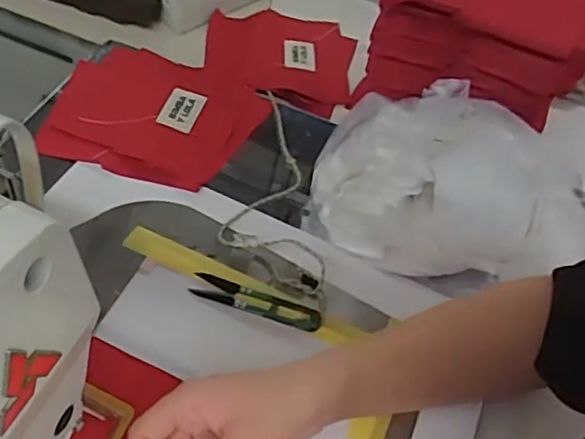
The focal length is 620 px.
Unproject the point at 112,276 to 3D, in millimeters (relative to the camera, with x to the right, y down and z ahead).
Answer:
(-144, 46, 483)

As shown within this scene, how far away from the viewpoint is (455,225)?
0.56 m

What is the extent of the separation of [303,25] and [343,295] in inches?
15.35

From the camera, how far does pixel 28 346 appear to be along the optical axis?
0.731ft

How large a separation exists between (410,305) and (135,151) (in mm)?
278

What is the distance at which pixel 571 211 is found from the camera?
0.57 metres

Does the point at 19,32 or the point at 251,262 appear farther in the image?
the point at 19,32

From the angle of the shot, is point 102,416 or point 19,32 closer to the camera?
point 102,416

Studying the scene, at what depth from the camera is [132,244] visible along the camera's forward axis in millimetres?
509

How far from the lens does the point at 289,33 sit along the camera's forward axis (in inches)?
29.55

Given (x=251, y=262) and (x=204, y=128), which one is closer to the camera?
(x=251, y=262)

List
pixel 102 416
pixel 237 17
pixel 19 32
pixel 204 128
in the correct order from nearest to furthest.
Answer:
pixel 102 416
pixel 204 128
pixel 19 32
pixel 237 17

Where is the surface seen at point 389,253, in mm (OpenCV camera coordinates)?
(78, 28, 529)

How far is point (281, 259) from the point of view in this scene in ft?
1.71

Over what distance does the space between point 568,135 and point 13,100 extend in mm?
625

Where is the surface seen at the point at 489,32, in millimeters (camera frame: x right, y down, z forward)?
(172, -166, 586)

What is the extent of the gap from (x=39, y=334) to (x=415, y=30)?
1.582 ft

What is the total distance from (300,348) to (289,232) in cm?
10.3

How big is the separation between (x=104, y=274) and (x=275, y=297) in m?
0.14

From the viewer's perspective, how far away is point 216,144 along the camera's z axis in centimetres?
59.8

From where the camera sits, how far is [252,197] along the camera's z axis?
565 millimetres

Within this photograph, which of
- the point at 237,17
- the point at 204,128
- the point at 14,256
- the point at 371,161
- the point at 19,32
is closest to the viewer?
the point at 14,256

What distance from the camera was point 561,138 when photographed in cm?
76.0
